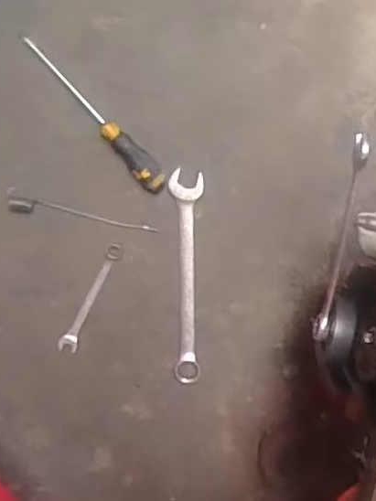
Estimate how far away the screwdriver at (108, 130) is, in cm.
76.2
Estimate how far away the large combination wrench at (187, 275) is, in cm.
83.4
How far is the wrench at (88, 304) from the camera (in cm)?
81.5
